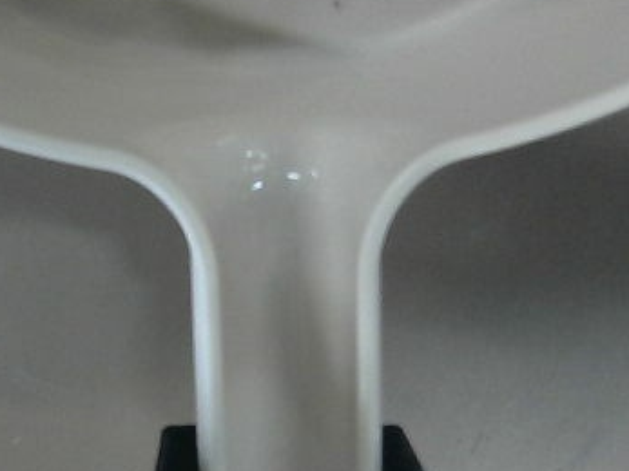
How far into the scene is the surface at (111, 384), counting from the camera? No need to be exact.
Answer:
9in.
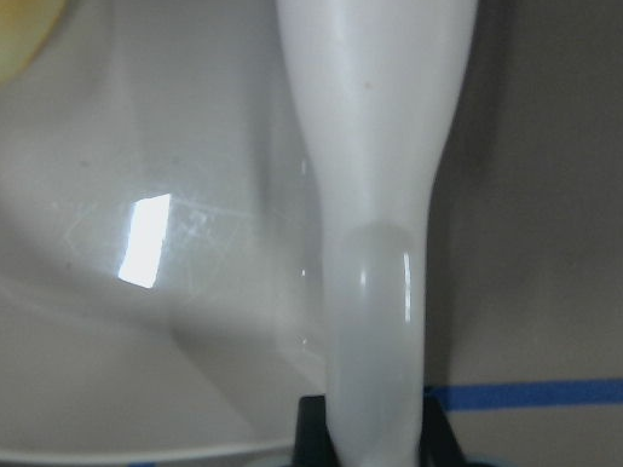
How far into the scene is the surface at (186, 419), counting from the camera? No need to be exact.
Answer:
7in.
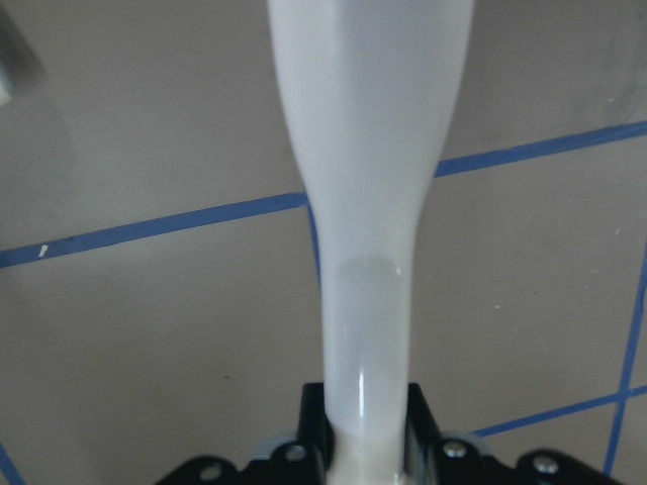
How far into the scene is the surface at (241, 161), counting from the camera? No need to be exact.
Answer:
10in.
